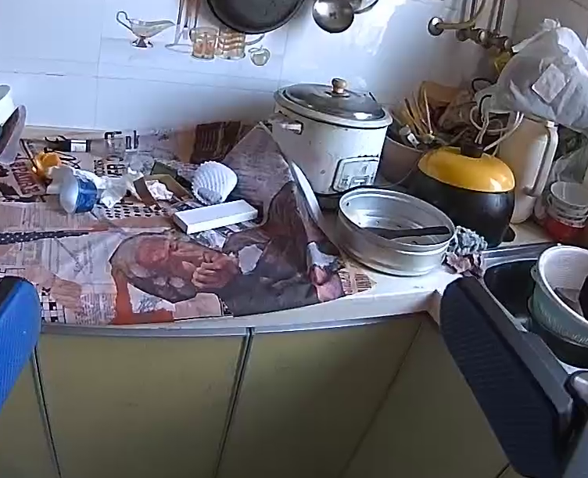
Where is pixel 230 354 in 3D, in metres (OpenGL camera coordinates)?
(-0.097, -0.186, -0.751)

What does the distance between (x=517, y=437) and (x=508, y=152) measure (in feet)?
3.54

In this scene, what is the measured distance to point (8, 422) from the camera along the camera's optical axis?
709 millimetres

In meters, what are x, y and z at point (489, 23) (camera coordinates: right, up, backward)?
(0.563, 0.571, -1.173)

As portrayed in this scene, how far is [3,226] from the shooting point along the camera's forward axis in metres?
0.68

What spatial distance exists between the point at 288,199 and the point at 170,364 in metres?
0.35

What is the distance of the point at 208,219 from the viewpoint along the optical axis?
2.728 feet

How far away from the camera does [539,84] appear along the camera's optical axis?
3.027 ft

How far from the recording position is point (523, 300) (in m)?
0.91

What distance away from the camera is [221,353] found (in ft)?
2.43

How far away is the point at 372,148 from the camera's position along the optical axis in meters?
0.93

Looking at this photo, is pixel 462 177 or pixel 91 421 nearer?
pixel 91 421

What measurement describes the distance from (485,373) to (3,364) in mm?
105

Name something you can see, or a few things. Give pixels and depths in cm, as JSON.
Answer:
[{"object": "newspaper", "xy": [114, 259], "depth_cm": 69.2}]

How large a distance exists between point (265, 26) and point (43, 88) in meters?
0.52

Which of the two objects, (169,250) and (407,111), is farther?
(407,111)

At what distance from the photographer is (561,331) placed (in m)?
0.75

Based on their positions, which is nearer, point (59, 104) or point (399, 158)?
point (59, 104)
